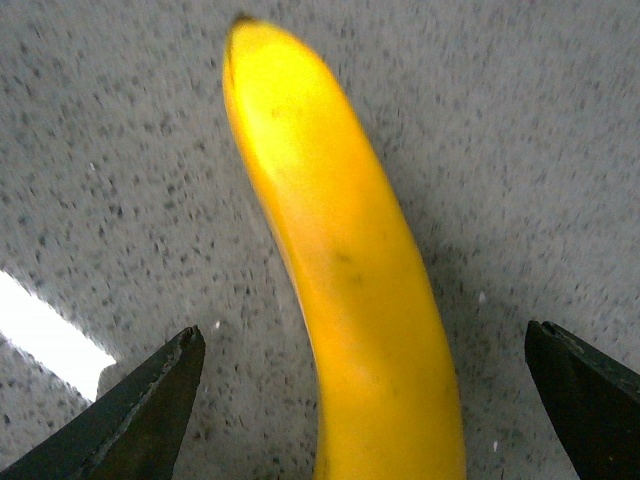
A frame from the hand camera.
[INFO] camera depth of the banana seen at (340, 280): 86 mm
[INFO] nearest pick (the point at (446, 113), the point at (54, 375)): The point at (54, 375)
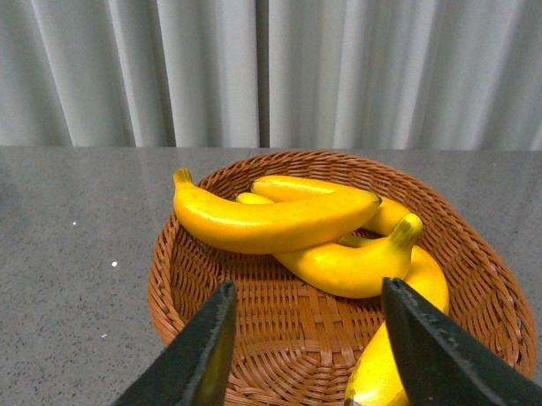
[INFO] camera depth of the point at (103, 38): 581 mm
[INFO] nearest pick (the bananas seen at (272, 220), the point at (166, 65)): The bananas seen at (272, 220)
